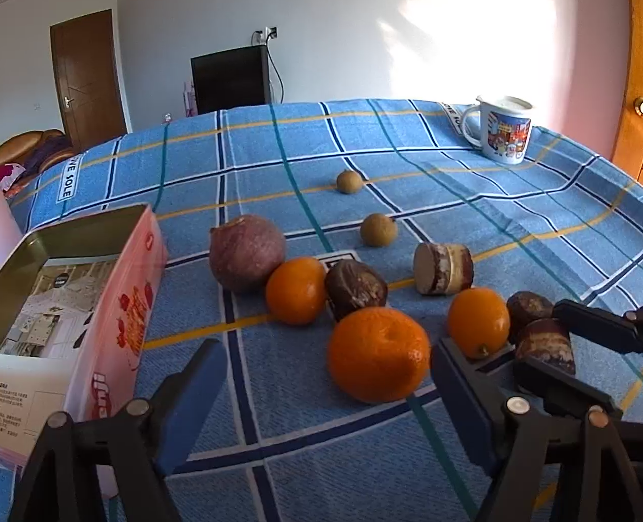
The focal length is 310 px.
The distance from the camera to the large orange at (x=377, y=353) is 4.8 inches.
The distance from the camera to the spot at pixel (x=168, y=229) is 10.3 inches.
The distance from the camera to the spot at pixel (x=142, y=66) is 98.3 inches.
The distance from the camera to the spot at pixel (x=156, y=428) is 2.5 inches.
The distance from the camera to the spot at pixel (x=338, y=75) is 50.6 inches.
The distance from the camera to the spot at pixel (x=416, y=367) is 4.8 inches.
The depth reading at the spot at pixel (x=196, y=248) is 9.4 inches.
